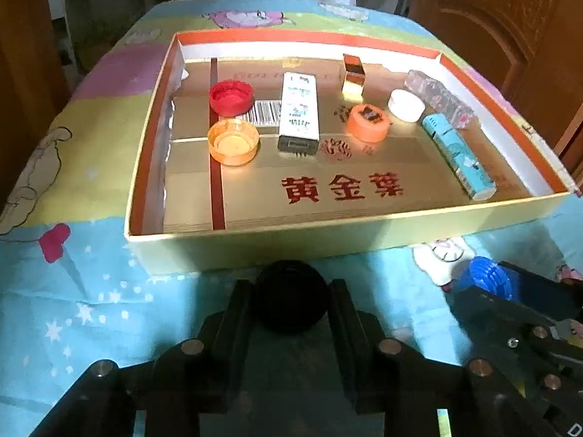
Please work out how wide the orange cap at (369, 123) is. 1.1 inches
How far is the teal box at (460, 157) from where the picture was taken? 7.8 inches
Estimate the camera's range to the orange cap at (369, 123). 7.8 inches
